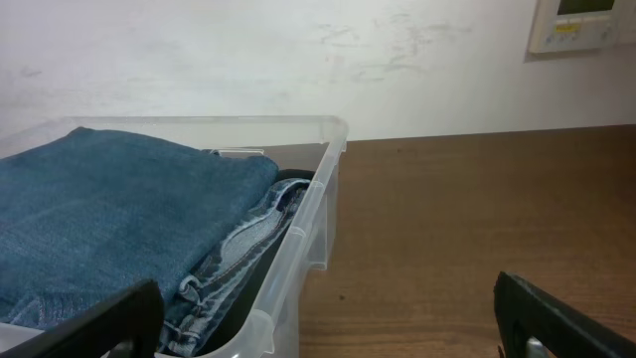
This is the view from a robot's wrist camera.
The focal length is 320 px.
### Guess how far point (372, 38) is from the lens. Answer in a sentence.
From the look of it, point (372, 38) is 53.2 centimetres from the camera.

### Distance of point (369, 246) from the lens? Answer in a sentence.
Point (369, 246) sits 36.7 centimetres from the camera.

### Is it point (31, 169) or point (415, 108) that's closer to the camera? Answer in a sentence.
Comparing point (31, 169) and point (415, 108), the smaller distance from the camera belongs to point (31, 169).

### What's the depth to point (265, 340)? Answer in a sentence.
In this image, the depth of point (265, 340) is roughly 12.8 centimetres.

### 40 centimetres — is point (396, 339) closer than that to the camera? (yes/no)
yes

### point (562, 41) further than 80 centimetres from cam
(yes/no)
no

